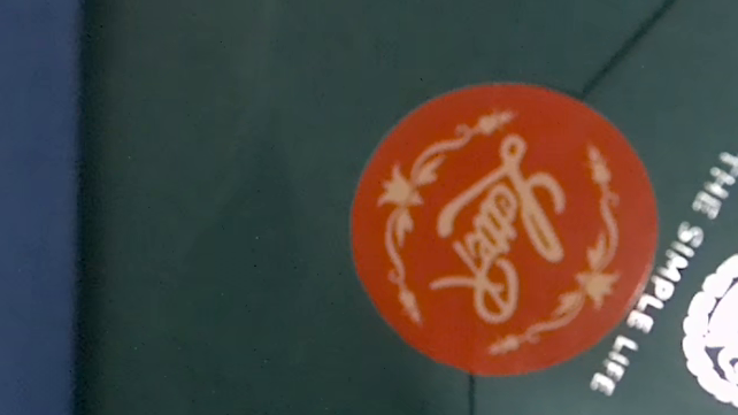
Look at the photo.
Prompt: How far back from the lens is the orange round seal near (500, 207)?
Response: ~7.8 cm

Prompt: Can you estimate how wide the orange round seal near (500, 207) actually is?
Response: ~3.0 cm

